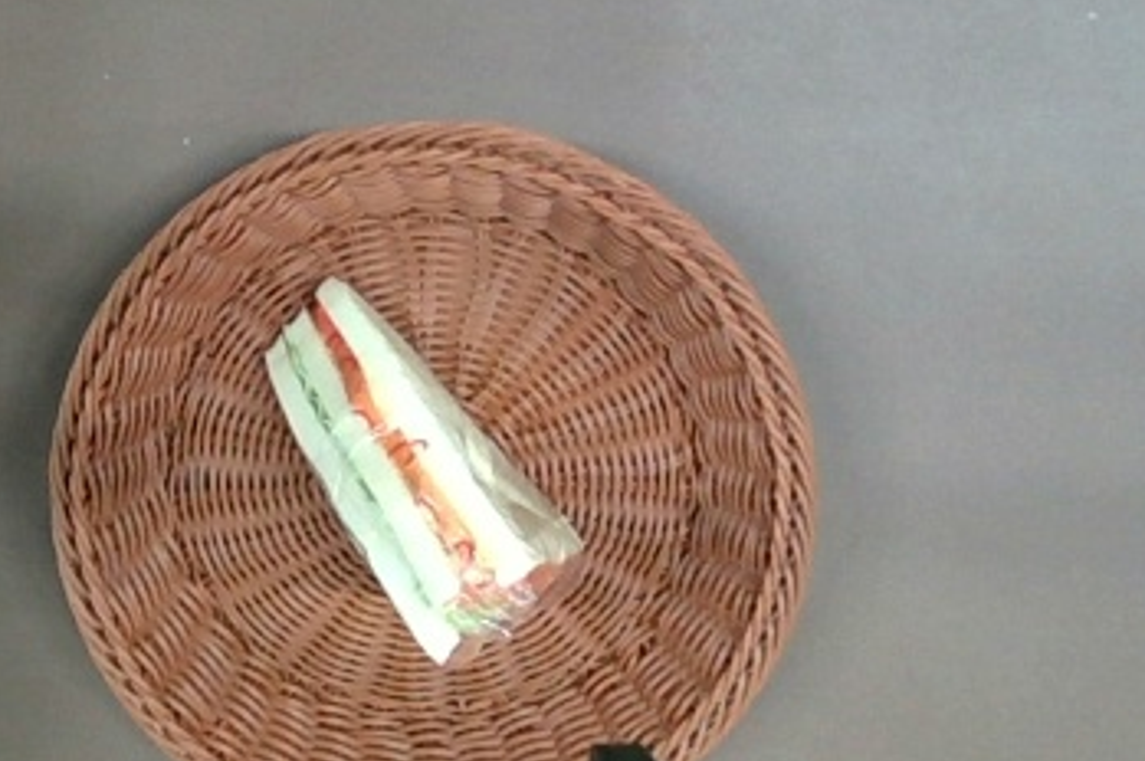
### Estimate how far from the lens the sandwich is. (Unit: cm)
43.7

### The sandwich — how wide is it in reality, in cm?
5.6

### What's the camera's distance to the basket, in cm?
53.0

